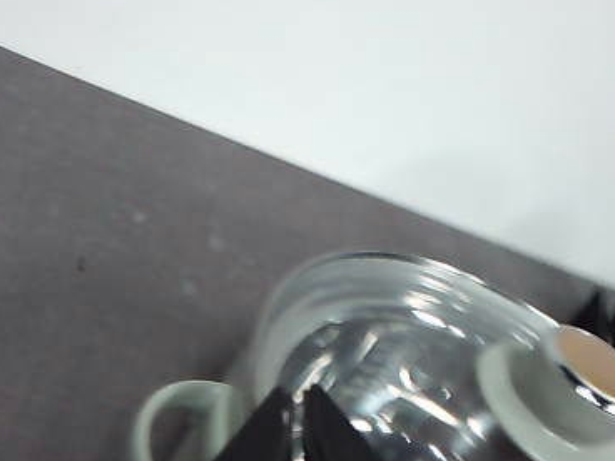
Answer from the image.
(1) Need depth of pixel x=30, y=65 from the camera. A rough figure will do.
Solution: around 73 cm
(2) Pixel x=346, y=319 is how far from the camera? A rough figure will do.
Solution: around 37 cm
(3) Which is the more distant of pixel x=597, y=27 and pixel x=487, y=246?
Solution: pixel x=487, y=246
